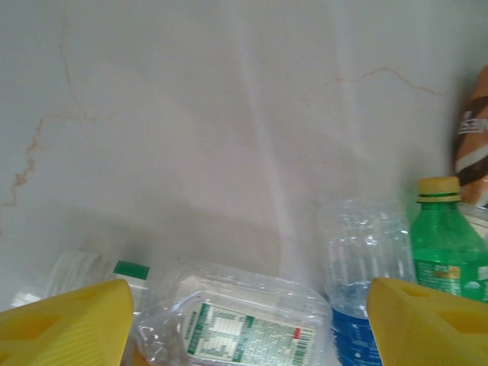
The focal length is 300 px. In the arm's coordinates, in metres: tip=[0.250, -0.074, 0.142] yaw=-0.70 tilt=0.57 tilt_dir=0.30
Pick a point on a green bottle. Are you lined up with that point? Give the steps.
Green bottle: pixel (450, 252)
Where the gripper would land: (190, 236)
Error right in the image ≈ 0.185 m
Error up in the image ≈ -0.016 m
Image right, in the arm's axes = (cos(yaw), sin(yaw)) = (cos(-0.70), sin(-0.70)) = (0.765, -0.644)
Image up, in the arm's axes = (-sin(yaw), cos(yaw)) = (0.644, 0.765)
Move = error right × image right + error up × image up = 0.185 × (0.765, -0.644) + (-0.016) × (0.644, 0.765) = (0.131, -0.131) m
New position = tip + move = (0.250, -0.074) + (0.131, -0.131) = (0.381, -0.205) m
Distance to move = √(0.131² + (-0.131)²) = 0.185 m
Lined up (within 0.02 m)? 0.185 ≥ 0.02, so no
